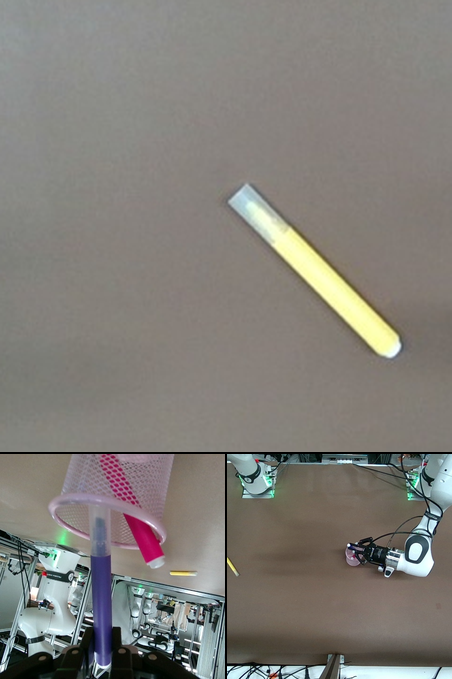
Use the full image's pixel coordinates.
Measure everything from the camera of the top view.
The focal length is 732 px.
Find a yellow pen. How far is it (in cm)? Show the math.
Pixel: (315, 275)
Opposite edges: (238, 192), (396, 353)
Apparent size = sqrt((396 - 238)^2 + (353 - 192)^2) = 226 px
True size: about 13.2 cm
Depth = focal length * true size / apparent size = 732 * 13.2 / 226 = 42.8 cm
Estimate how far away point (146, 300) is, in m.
0.433
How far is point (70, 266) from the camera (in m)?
0.430
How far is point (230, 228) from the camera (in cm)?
42.2
